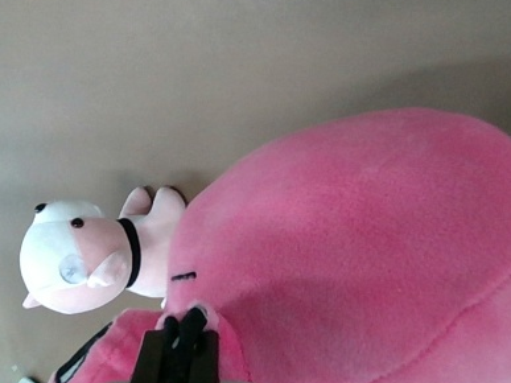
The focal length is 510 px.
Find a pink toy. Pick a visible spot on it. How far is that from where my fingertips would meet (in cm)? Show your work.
Where the fingertips would meet: at (180, 358), depth: about 16.4 cm
Pink toy: at (83, 256), depth: about 46.1 cm
Ahead = object depth - fingertip depth = 46.1 - 16.4 = 29.7 cm
Right of the fingertips: about -10.7 cm
Down from the fingertips: about 1.6 cm
Distance = sqrt(ahead^2 + right^2 + down^2) = sqrt(29.7^2 + (-10.7)^2 + 1.6^2) = 31.6 cm
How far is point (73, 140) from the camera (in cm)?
65.8
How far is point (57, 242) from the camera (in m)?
0.466
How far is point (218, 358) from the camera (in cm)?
14.0
